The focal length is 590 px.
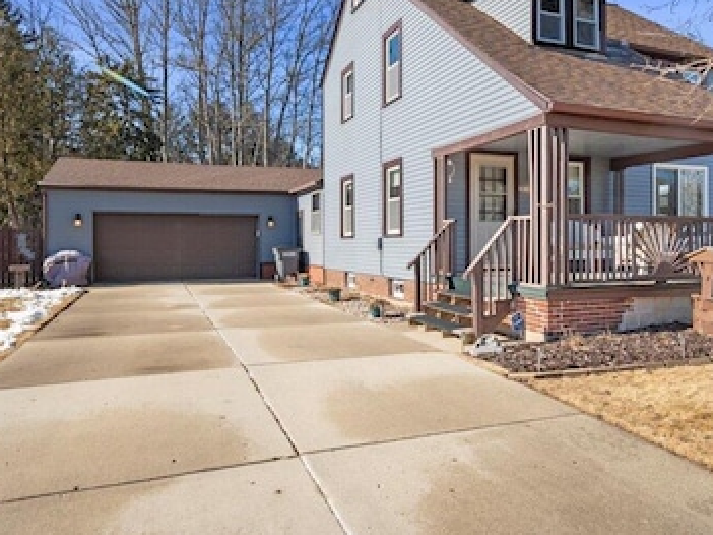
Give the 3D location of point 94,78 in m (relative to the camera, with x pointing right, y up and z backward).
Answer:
(-12.31, 8.99, -28.51)

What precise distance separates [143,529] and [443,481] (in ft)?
5.48

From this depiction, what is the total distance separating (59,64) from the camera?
27461 millimetres

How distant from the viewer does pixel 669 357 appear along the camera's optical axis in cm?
648

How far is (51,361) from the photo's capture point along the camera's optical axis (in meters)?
7.18

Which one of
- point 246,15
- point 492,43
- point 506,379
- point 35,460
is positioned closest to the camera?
point 35,460

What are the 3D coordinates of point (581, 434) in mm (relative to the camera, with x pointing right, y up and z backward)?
(1674, -1224, -4313)

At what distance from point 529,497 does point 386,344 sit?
4595mm

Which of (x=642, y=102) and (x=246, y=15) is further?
(x=246, y=15)

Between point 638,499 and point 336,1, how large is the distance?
98.1 feet

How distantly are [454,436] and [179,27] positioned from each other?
92.7 ft

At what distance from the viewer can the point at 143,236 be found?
19387mm

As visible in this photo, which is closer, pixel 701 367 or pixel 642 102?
pixel 701 367

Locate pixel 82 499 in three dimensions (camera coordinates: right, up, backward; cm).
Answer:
(-153, -129, -349)

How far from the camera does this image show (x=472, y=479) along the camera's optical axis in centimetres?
361

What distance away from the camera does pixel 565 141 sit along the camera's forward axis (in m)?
7.53

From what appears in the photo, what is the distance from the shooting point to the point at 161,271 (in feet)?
64.2

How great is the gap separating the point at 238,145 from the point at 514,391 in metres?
25.7

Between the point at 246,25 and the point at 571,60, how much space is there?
2177 cm

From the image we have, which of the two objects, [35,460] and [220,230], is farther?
[220,230]

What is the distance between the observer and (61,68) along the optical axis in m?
27.4

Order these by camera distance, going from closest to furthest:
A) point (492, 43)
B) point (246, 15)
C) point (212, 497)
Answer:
point (212, 497)
point (492, 43)
point (246, 15)

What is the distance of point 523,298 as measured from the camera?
25.8 ft
